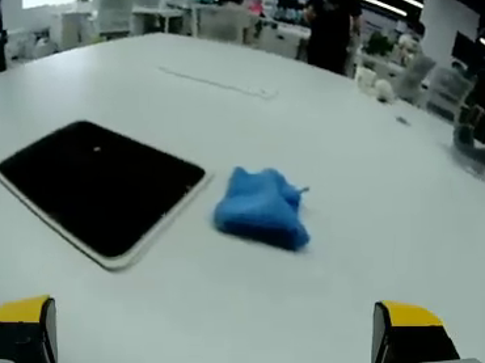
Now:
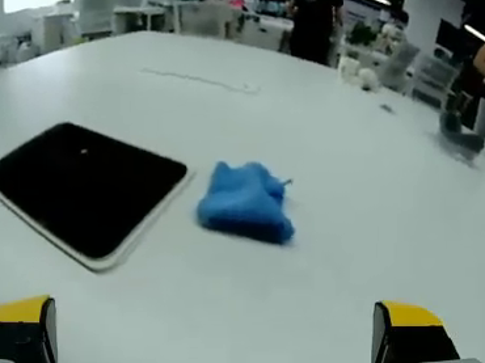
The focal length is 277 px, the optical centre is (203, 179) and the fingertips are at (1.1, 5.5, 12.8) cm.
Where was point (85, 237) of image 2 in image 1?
[100, 236]
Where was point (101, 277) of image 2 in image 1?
[115, 275]
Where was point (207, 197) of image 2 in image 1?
[225, 200]
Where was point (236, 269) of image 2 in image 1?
[250, 273]
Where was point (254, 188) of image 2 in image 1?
[270, 193]
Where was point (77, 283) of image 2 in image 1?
[90, 281]
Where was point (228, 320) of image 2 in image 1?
[239, 323]
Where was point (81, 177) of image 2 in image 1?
[96, 175]
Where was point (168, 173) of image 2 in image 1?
[185, 175]
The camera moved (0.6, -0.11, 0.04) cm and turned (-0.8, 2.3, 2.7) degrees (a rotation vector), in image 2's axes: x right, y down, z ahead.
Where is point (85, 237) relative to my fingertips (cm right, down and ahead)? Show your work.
Same point in image 1: (100, 236)
Lens distortion: too large to triangulate
Estimated depth ≈ 21.9 cm
Right of the camera ≈ -10.1 cm
Down from the camera ≈ 5.0 cm
From the fingertips = (right, down, depth) - fingertips = (-10.1, 5.0, 21.9) - (1.1, 5.5, 12.8) = (-11.2, -0.5, 9.1) cm
Is that point where the fingertips would close? no
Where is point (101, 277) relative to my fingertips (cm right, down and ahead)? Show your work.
Same point in image 1: (115, 275)
Lens distortion: too large to triangulate
Estimated depth ≈ 19.8 cm
Right of the camera ≈ -8.0 cm
Down from the camera ≈ 7.7 cm
From the fingertips = (right, down, depth) - fingertips = (-8.0, 7.7, 19.8) - (1.1, 5.5, 12.8) = (-9.1, 2.2, 7.0) cm
Is that point where the fingertips would close? no
